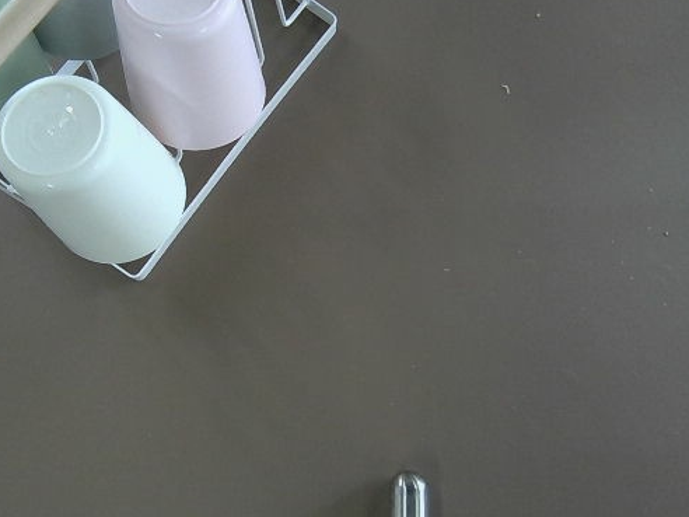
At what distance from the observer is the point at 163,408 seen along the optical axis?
0.41 m

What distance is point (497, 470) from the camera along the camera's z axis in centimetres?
42.2

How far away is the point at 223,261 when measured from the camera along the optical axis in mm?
432

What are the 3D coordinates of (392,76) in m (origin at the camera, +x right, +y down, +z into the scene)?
(0.034, -0.129, 0.463)

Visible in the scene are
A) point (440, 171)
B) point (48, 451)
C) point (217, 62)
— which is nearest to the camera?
point (217, 62)

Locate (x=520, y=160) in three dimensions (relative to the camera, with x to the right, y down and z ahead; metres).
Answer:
(0.122, -0.068, 0.459)

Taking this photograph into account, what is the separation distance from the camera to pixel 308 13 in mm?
466

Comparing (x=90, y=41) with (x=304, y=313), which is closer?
(x=90, y=41)

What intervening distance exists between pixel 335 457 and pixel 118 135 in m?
0.24

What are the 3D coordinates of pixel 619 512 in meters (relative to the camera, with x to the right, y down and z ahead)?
(0.176, 0.162, 0.423)

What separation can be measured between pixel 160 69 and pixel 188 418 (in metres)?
0.22

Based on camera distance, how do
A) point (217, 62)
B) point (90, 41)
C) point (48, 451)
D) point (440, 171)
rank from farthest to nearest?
point (440, 171)
point (48, 451)
point (90, 41)
point (217, 62)

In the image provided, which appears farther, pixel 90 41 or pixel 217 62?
pixel 90 41

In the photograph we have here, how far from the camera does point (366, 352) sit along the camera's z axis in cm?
42.9

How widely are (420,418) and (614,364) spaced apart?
134mm

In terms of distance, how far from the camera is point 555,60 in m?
0.47

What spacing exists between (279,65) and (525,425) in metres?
0.30

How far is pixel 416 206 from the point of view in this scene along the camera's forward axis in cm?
44.8

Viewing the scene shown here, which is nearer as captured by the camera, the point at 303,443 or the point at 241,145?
the point at 303,443

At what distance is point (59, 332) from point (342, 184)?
0.691ft

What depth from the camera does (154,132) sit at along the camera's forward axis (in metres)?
0.34

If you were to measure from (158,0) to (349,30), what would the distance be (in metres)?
0.20

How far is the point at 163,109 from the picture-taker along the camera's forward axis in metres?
0.33
